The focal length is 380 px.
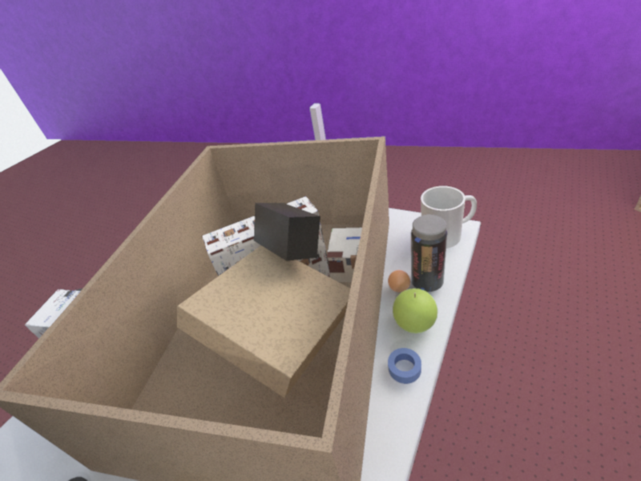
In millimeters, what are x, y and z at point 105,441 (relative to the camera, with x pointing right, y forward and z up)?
(-254, 452, -237)

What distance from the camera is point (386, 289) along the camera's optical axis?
753 millimetres

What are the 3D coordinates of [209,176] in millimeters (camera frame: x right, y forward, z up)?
(-250, 862, 143)

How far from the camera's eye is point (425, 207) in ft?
2.55

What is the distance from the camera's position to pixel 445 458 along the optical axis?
4.292ft

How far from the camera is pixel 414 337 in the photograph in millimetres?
661

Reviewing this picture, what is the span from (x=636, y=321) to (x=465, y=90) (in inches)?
68.06

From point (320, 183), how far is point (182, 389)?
1.624ft

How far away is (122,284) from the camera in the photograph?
2.013ft

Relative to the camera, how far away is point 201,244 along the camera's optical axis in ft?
2.74

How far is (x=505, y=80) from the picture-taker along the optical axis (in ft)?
8.15

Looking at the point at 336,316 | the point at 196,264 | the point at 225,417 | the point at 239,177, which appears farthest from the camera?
the point at 239,177

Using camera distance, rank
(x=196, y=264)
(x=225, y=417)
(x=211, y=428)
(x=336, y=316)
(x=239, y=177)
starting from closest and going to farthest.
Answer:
1. (x=211, y=428)
2. (x=336, y=316)
3. (x=225, y=417)
4. (x=196, y=264)
5. (x=239, y=177)

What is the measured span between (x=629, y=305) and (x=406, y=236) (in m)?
1.40

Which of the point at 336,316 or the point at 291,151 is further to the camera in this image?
the point at 291,151

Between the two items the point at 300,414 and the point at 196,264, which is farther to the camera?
the point at 196,264

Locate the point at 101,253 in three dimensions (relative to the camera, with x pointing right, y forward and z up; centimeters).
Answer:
(-145.6, 254.6, -8.8)

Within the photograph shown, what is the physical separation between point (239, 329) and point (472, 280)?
5.342 feet

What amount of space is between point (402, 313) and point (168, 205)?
47.1 centimetres

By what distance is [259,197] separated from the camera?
0.93 metres

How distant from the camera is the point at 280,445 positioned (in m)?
0.35

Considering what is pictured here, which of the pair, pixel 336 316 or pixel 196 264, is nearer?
pixel 336 316

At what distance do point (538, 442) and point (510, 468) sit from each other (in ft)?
0.46
